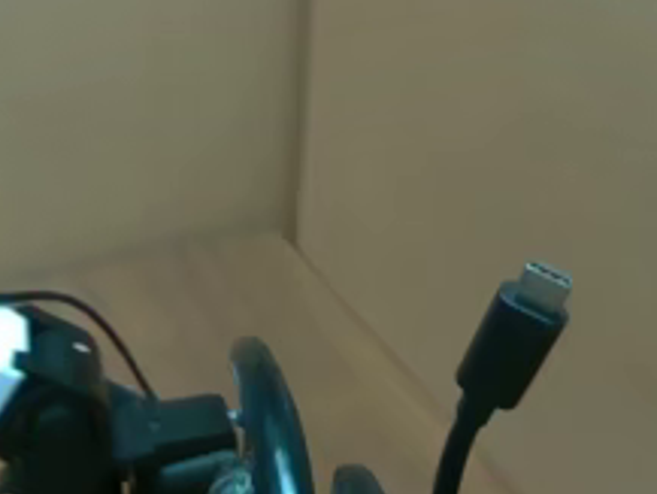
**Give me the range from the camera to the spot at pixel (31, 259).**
About 120.4 centimetres.

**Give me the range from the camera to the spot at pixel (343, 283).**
About 116.2 centimetres.

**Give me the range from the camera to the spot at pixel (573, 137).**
About 74.3 centimetres.

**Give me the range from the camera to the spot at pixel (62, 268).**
About 123.1 centimetres.

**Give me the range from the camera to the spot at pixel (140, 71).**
About 117.0 centimetres.

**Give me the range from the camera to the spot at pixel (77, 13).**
About 110.6 centimetres.

